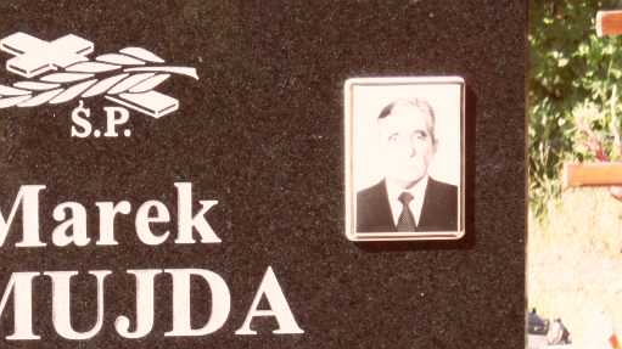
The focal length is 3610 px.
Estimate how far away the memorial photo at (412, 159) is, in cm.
269.9
